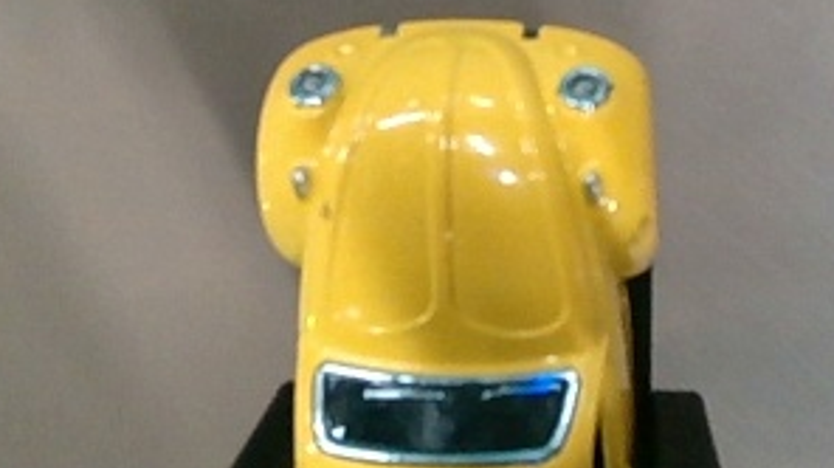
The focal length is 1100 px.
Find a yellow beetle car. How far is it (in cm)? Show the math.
Location: (452, 167)
Edges: (298, 387), (630, 367)
Size in the image = sqrt((630 - 298)^2 + (387 - 367)^2) = 333 px
Actual size ≈ 3.8 cm
Distance from the camera = focal length * actual size / size in the image = 1100 * 3.8 / 333 = 12.6 cm
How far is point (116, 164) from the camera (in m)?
0.21
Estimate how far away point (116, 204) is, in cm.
20.9
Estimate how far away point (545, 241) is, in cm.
12.1
